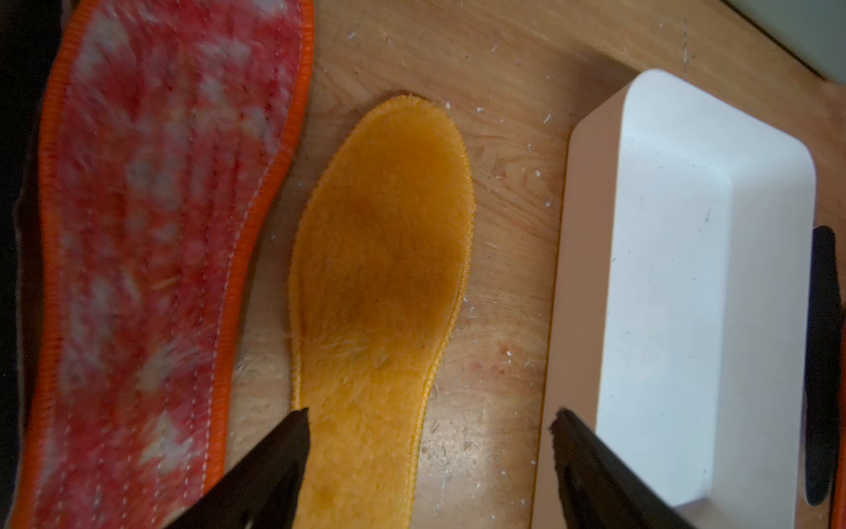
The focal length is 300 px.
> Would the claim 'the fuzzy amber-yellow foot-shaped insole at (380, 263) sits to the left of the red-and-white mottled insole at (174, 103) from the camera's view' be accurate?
no
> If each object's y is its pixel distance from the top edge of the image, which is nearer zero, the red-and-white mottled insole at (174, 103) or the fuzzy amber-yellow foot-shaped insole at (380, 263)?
the red-and-white mottled insole
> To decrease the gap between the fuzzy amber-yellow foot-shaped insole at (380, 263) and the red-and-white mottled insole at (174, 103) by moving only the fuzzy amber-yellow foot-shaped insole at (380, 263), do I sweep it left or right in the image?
left
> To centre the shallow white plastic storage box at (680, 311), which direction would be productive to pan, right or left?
right
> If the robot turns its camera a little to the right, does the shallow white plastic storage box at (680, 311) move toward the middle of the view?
yes
